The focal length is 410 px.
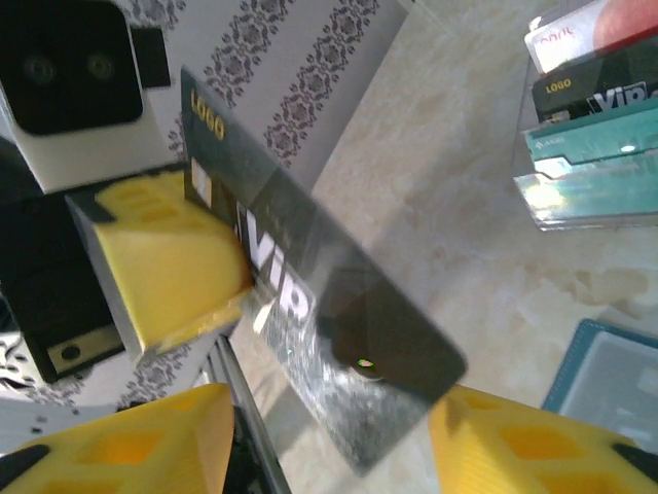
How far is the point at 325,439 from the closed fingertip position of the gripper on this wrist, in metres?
0.313

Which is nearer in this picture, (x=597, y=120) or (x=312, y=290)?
(x=312, y=290)

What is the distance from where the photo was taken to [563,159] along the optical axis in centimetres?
24.7

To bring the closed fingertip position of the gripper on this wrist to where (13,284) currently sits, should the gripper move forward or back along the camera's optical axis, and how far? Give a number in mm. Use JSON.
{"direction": "forward", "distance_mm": 36}

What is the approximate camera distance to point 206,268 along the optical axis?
97 mm

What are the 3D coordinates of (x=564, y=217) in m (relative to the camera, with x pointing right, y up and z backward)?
(0.155, 0.022, -0.264)

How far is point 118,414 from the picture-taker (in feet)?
0.245

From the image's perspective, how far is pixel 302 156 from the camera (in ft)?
2.423

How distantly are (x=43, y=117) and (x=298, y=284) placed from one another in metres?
0.113

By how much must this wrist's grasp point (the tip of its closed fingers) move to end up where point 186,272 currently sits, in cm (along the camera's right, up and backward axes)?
(-3.5, 3.0, -0.4)

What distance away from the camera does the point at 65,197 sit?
123 mm

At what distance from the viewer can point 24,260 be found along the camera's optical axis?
130 mm

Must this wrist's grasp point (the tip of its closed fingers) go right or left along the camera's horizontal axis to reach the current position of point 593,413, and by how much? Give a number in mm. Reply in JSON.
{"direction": "right", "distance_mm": 132}

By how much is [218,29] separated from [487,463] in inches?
28.68

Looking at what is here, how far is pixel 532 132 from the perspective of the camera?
263 mm

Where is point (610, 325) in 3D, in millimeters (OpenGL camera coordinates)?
(152, -40, -217)

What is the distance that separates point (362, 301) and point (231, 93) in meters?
0.681

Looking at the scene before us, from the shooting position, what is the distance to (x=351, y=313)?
0.073 m

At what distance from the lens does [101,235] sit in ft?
0.324

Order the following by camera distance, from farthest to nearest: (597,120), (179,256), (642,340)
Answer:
1. (597,120)
2. (642,340)
3. (179,256)

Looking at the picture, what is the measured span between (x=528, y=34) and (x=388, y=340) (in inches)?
10.89

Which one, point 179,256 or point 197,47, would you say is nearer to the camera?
point 179,256

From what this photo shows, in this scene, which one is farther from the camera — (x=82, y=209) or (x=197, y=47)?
(x=197, y=47)

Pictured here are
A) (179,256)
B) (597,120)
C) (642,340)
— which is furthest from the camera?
(597,120)

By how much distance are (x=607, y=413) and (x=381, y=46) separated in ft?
2.389

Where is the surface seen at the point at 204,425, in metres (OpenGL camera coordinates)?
(-0.023, -0.032, -0.073)
